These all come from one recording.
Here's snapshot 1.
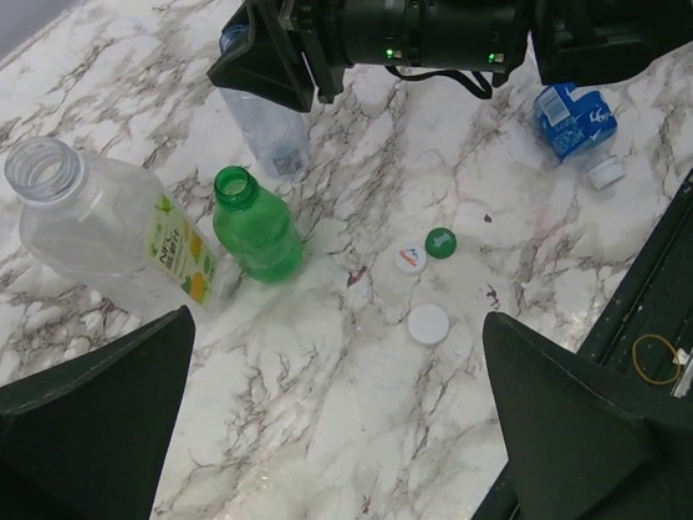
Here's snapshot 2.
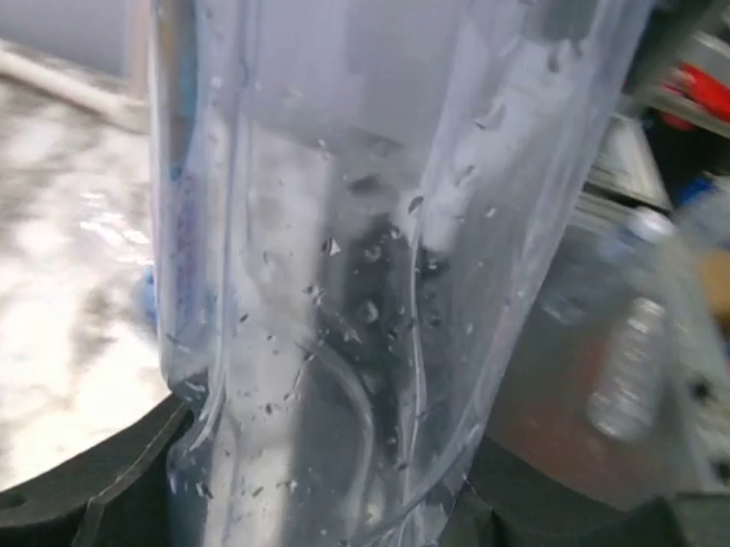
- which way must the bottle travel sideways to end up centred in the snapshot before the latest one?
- Right
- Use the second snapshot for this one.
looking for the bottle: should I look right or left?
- Right
